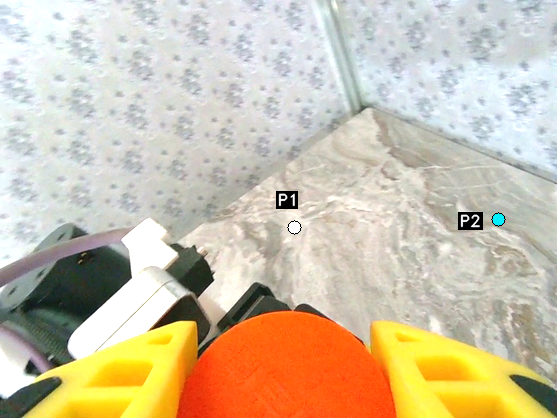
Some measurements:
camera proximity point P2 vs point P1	point P2
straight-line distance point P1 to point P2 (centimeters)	29.6
